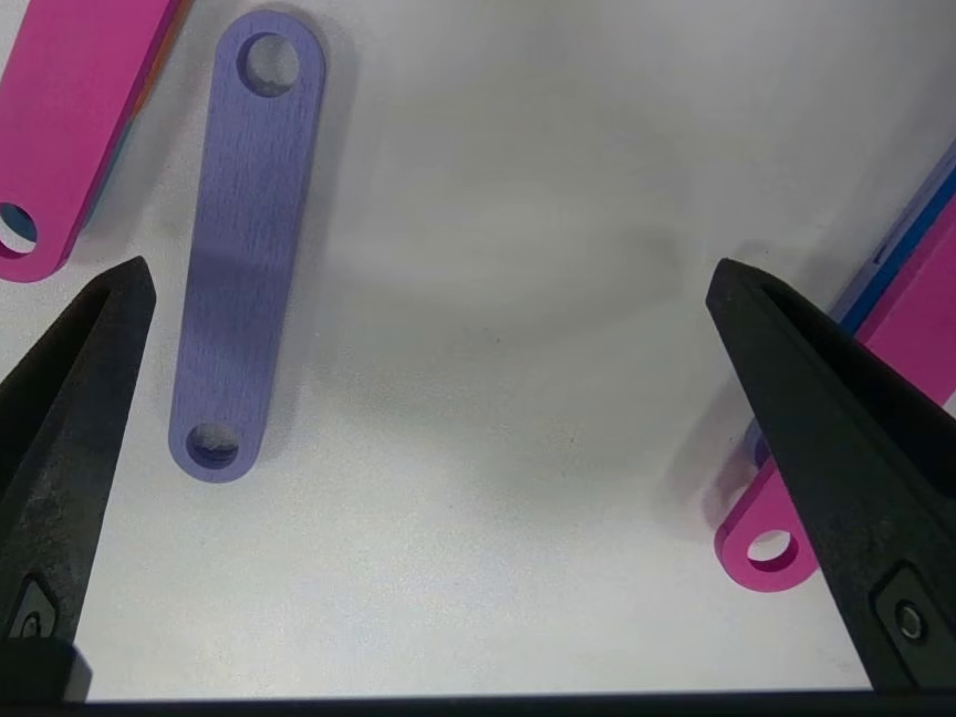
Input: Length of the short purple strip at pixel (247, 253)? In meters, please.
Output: 0.088 meters
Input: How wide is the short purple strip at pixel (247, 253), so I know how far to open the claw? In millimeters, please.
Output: 19 millimeters
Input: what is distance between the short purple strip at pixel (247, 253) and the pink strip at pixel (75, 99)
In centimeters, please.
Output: 3.8 centimeters
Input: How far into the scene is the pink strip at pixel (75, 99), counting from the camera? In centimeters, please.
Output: 11.8 centimeters
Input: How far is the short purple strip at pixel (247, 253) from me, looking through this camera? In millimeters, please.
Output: 129 millimeters
